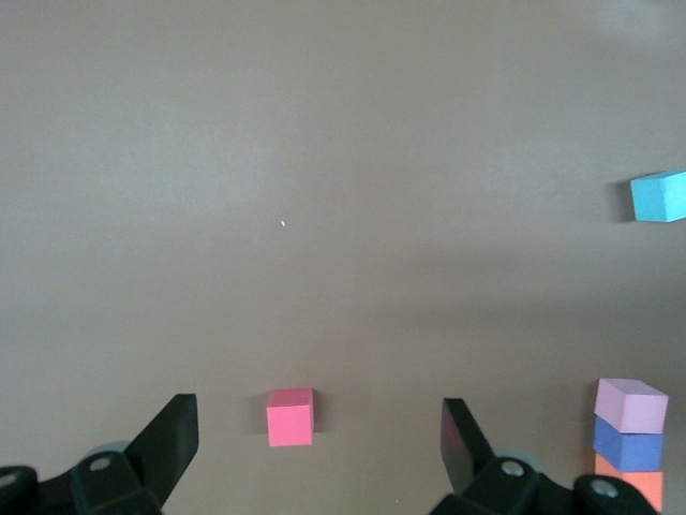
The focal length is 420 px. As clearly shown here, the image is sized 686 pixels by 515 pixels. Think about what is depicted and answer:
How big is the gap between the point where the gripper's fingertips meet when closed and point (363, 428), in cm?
52.4

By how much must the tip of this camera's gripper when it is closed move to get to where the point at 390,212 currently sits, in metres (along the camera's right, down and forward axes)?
(0.075, -0.134, 0.443)

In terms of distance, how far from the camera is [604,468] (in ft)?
2.155

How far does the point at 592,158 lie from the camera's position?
0.608m

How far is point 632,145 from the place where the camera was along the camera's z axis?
60.9 cm

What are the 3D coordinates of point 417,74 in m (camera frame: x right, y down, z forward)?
(0.100, -0.264, 0.583)

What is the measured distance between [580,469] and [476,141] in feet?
1.818

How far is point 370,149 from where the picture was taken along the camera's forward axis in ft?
1.948

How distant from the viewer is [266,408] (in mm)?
638

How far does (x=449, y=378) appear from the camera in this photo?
0.643 meters

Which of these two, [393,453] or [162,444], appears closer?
[162,444]

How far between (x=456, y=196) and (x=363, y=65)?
0.743ft

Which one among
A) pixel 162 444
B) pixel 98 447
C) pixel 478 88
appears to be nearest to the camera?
pixel 162 444

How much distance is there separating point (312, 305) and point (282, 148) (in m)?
0.231

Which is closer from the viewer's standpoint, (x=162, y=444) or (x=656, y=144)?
(x=162, y=444)

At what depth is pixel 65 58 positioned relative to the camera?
0.562 meters

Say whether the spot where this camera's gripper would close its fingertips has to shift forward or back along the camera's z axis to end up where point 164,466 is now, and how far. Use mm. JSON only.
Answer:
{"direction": "back", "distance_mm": 40}

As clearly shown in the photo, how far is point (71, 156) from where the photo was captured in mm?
579

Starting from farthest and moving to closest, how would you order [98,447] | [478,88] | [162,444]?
[98,447]
[478,88]
[162,444]

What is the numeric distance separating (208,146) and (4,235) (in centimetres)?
31.9

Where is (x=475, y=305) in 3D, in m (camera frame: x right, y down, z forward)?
(0.196, 0.065, 0.630)

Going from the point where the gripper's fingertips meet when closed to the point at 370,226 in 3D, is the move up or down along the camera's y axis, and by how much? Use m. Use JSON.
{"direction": "up", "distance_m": 0.114}

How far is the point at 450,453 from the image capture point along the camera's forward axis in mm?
140

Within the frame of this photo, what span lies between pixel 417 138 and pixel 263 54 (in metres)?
0.245

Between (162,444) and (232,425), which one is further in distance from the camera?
(232,425)

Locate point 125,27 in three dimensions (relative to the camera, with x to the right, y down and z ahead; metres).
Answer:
(-0.300, -0.319, 0.560)

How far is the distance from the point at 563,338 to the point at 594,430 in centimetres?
16.8
